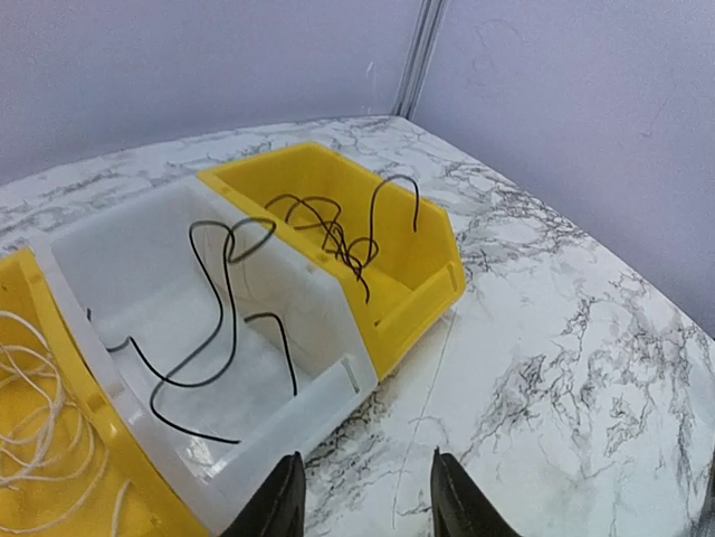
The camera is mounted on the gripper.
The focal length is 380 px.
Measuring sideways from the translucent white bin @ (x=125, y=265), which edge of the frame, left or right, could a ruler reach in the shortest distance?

left

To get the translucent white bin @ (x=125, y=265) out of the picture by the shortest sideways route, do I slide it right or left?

left

